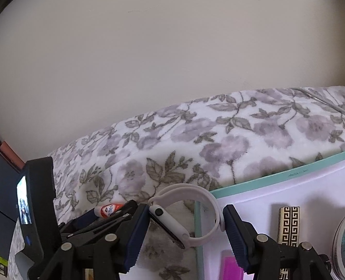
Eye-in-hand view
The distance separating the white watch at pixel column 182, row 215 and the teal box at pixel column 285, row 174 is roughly 124 millimeters.
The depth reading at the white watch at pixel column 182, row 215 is 169 millimeters.
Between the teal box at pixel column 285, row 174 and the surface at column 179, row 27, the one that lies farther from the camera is the surface at column 179, row 27.
